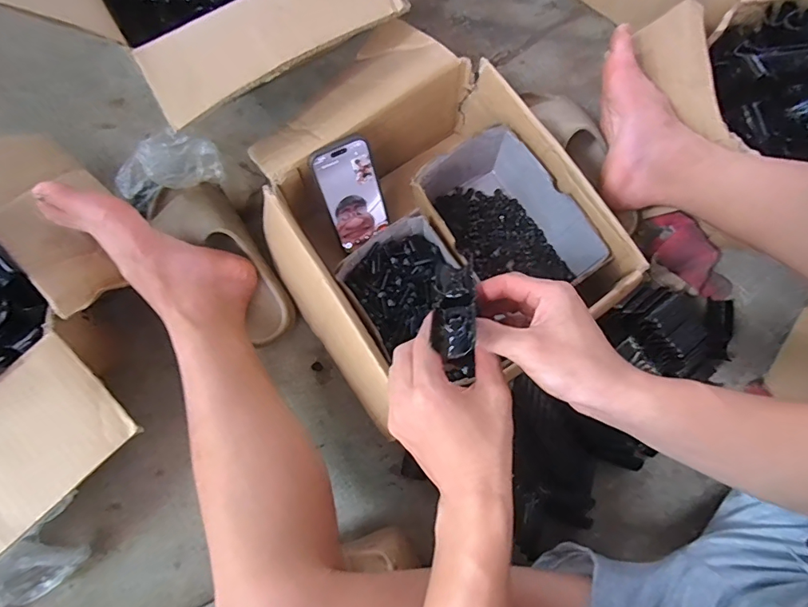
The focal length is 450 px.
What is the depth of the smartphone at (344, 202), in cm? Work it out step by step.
Opposite edges: (331, 143), (368, 240)
Real size across the line of sight ≈ 12.5 cm
Size in pixels = √((368 − 331)² + (240 − 143)²) = 104 px
Distance from the camera = focal length × real size ÷ size in pixels = 450 × 12.5 ÷ 104 = 54.1 cm
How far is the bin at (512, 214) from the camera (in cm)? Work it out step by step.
Opposite edges: (470, 137), (572, 282)
Real size across the line of sight ≈ 22.0 cm
Size in pixels = √((572 − 470)² + (282 − 137)²) = 177 px
Distance from the camera = focal length × real size ÷ size in pixels = 450 × 22.0 ÷ 177 = 55.9 cm
